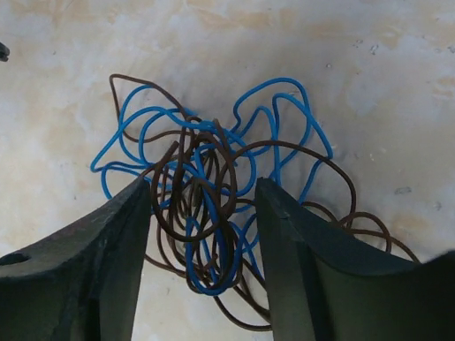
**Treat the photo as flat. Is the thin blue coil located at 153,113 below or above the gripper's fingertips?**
above

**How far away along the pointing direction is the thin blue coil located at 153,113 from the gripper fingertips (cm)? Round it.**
6 centimetres

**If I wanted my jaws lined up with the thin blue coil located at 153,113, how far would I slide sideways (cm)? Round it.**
3 centimetres to the left

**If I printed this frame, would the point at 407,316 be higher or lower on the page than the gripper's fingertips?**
lower

